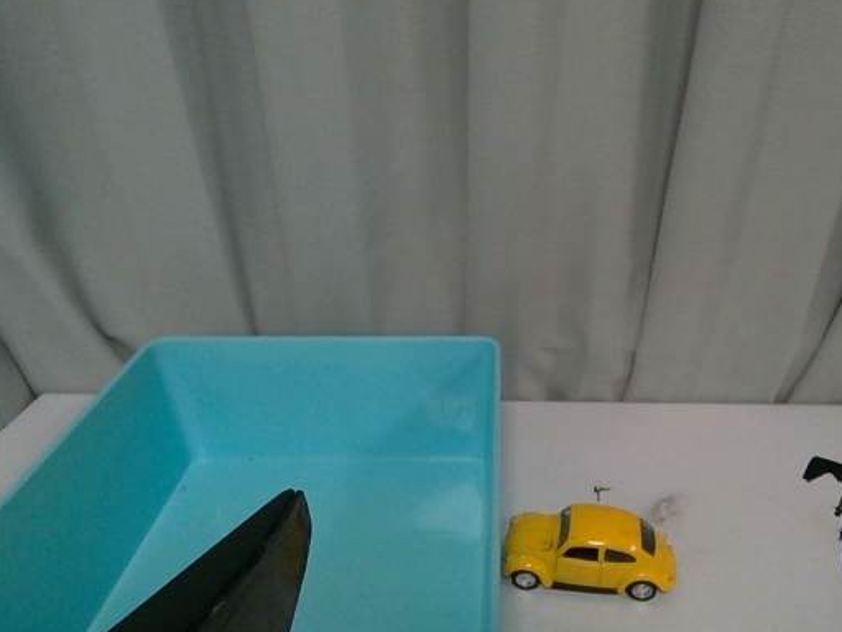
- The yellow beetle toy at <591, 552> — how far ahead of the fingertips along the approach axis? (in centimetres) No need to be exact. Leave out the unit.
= 20
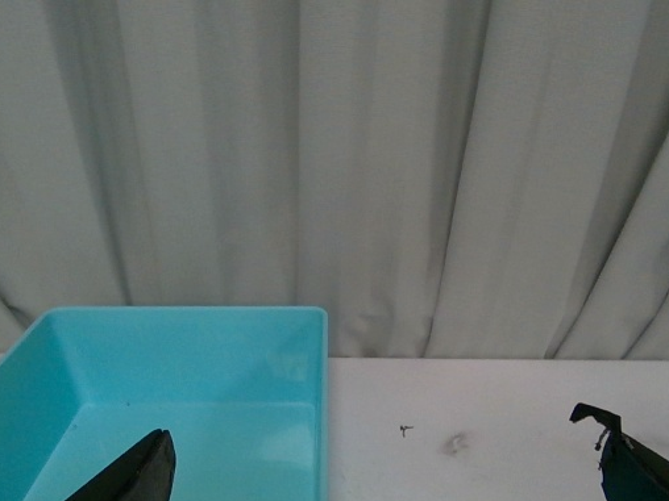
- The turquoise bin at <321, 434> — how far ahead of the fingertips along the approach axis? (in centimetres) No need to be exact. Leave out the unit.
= 18
